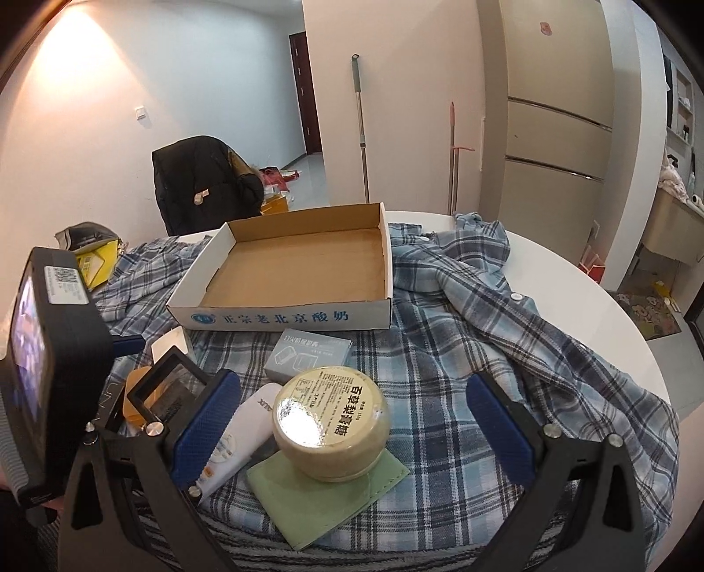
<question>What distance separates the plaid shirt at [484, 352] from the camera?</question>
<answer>Roughly 0.202 m from the viewpoint.</answer>
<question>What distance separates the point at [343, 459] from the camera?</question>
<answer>Roughly 0.125 m from the viewpoint.</answer>
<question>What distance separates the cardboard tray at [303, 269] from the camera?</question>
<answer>Roughly 0.335 m from the viewpoint.</answer>
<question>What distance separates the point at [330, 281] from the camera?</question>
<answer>Roughly 0.311 m from the viewpoint.</answer>
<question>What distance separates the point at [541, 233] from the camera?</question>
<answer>Roughly 0.997 m from the viewpoint.</answer>
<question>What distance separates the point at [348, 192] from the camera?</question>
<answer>Roughly 1.619 m from the viewpoint.</answer>
